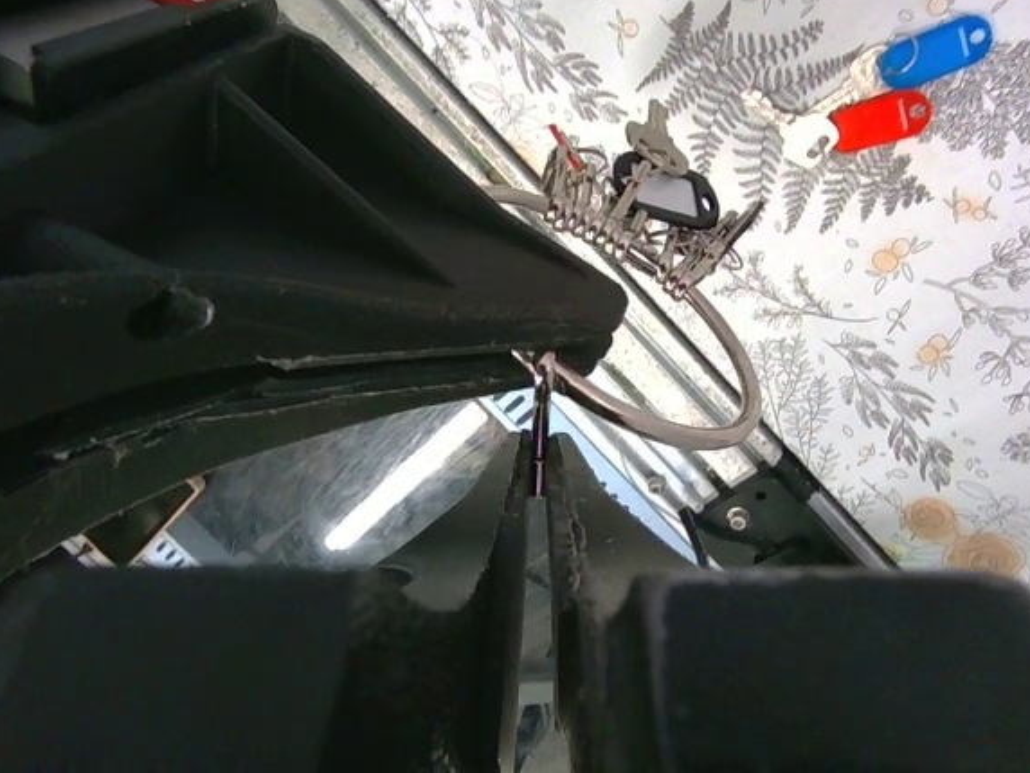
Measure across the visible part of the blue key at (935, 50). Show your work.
Actual size ≈ 2.1 cm
Edge pixels: (927, 31), (945, 74)
Size in pixels = √((945 - 927)² + (74 - 31)²) = 47 px
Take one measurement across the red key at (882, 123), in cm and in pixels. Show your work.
Actual size ≈ 2.2 cm
Edge pixels: (876, 98), (887, 143)
Size in pixels = √((887 - 876)² + (143 - 98)²) = 46 px
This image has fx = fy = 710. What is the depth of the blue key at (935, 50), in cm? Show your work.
Distance from the camera = focal length · actual size / size in pixels = 710 · 2.1 / 47 = 31.7 cm
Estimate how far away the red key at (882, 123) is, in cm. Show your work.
Distance from the camera = focal length · actual size / size in pixels = 710 · 2.2 / 46 = 34.0 cm
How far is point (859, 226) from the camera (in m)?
0.37
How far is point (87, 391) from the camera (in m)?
0.09
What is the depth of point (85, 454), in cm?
9.4
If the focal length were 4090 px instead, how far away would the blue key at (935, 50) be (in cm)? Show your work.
Distance from the camera = focal length · actual size / size in pixels = 4090 · 2.1 / 47 = 182.7 cm
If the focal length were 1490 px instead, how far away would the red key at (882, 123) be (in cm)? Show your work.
Distance from the camera = focal length · actual size / size in pixels = 1490 · 2.2 / 46 = 71.3 cm
